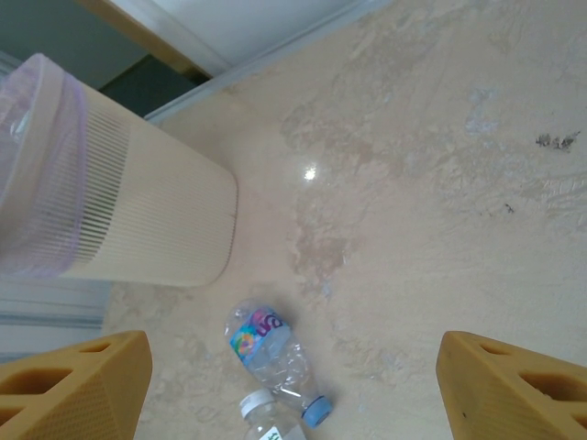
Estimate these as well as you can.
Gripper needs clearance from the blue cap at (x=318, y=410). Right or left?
Left
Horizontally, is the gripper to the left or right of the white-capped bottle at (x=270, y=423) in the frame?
Right
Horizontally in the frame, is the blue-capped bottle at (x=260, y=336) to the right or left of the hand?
Left
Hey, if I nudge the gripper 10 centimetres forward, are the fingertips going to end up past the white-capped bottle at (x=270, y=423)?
No
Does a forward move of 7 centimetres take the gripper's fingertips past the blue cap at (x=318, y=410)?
No
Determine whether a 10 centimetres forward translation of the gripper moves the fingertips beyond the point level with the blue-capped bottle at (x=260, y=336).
No
